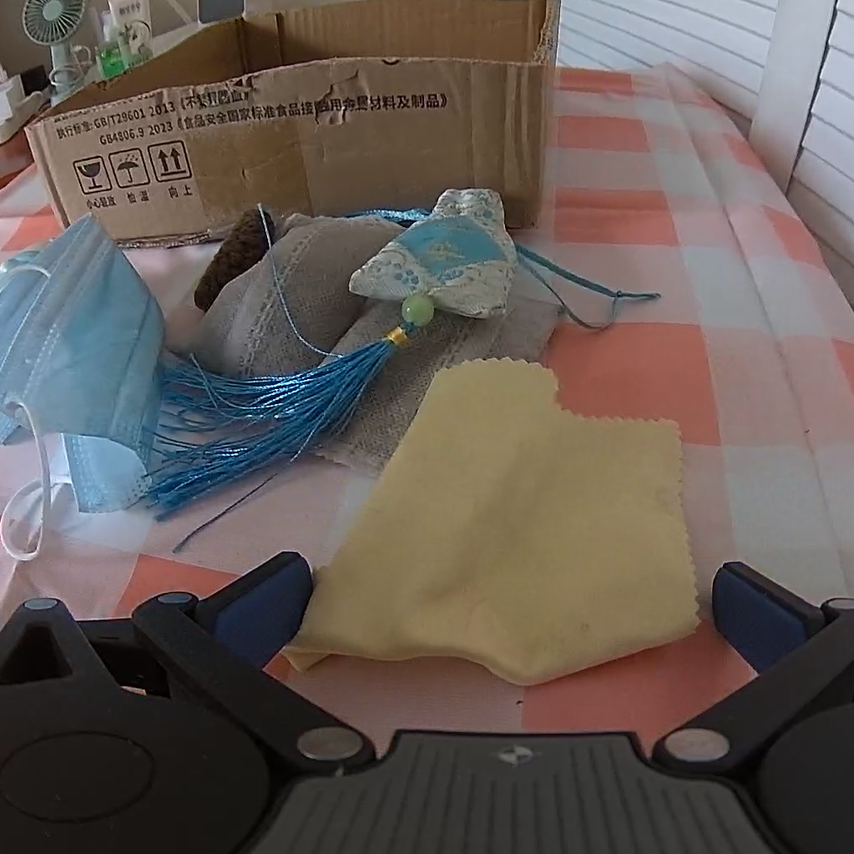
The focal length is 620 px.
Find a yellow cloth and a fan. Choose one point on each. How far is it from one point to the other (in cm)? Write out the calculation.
Yellow cloth: pixel (519, 538), depth ≈ 13.5 cm
Fan: pixel (56, 7), depth ≈ 52.2 cm
Gap in the image plane ≈ 85.5 cm
Depth gap = 52.2 - 13.5 = 38.7 cm
Total distance = √(gap in the image plane² + depth gap²) = √(85.5² + 38.7²) = 93.9 cm
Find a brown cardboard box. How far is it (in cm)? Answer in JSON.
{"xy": [394, 101], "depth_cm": 21.4}
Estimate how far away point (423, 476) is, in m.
0.148
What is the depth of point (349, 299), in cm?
20.1
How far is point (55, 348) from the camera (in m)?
0.155
